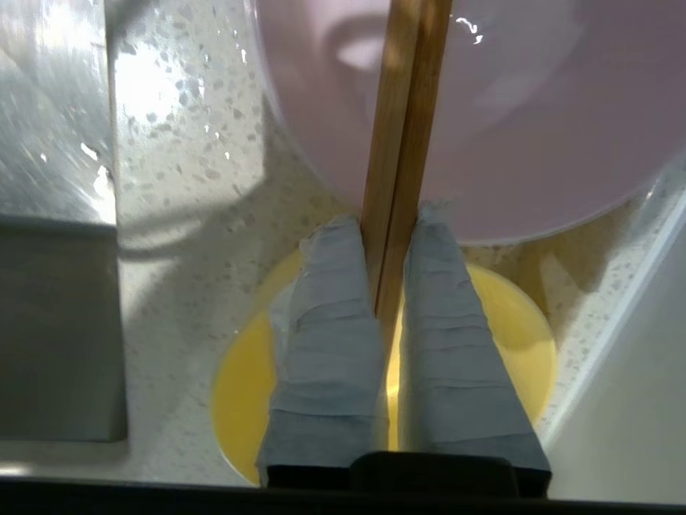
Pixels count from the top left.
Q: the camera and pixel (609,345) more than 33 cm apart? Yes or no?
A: No
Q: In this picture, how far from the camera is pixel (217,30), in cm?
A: Close to 13.8 cm.
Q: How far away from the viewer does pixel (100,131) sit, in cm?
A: 34.8 cm from the camera.
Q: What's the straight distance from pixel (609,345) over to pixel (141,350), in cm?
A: Estimated: 18.5 cm.
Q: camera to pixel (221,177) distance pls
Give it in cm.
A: Pixel (221,177) sits about 16.0 cm away.
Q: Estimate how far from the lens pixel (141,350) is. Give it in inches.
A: Its depth is about 7.6 in.
